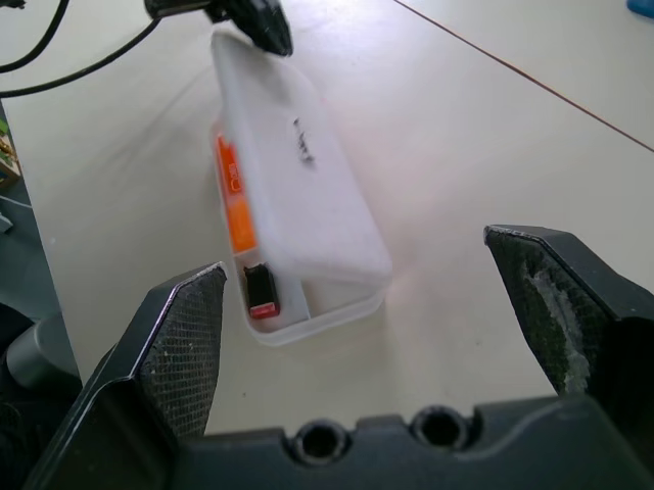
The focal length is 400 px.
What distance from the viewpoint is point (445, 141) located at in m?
0.309

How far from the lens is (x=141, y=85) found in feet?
1.275

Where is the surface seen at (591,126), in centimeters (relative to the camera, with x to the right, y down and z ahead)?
(20.5, -9.0, 30.3)

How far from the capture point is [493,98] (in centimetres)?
32.9

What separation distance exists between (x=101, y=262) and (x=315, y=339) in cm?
16.9

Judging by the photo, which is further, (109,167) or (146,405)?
(109,167)

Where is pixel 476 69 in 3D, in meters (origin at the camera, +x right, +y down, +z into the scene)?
(0.135, -0.153, 0.349)

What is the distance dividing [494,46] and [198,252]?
1.036 ft

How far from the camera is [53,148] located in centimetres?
36.1

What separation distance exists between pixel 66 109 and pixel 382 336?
36.9 cm

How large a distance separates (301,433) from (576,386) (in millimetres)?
48

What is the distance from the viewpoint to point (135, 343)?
0.065 metres

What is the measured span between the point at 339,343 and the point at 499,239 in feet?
0.510

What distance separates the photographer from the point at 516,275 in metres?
0.088

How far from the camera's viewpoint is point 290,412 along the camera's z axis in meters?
0.220

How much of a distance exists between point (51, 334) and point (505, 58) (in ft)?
1.645

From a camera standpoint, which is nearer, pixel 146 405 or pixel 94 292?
pixel 146 405

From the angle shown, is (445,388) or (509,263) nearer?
(509,263)

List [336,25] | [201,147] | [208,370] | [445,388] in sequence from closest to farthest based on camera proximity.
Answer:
[208,370], [445,388], [201,147], [336,25]

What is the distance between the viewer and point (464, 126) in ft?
1.037

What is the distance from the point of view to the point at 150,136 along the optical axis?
35.2cm

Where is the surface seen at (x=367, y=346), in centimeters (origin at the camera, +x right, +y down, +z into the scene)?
(2.6, 5.9, 23.3)

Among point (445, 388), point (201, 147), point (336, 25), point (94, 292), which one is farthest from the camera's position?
point (336, 25)
